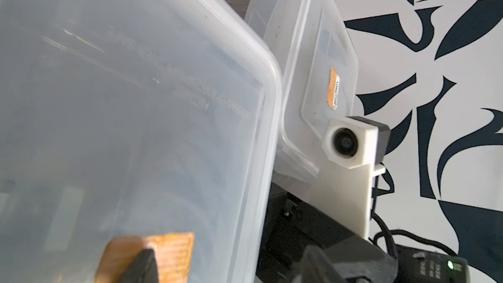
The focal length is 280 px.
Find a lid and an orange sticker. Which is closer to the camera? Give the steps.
Lid: pixel (306, 38), depth: about 25.7 cm
Orange sticker: pixel (335, 77), depth: about 30.3 cm
Depths: 25.7 < 30.3
Answer: lid
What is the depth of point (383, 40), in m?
0.541
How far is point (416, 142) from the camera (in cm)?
53.1
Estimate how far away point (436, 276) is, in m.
0.201
